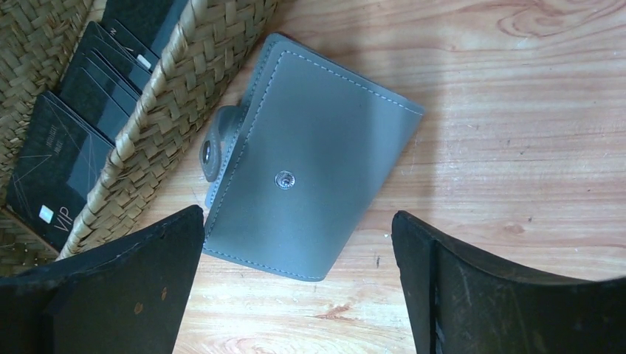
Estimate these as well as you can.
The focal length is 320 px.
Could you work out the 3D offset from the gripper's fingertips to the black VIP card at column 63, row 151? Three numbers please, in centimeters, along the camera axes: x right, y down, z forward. [-13.8, -3.2, 3.4]
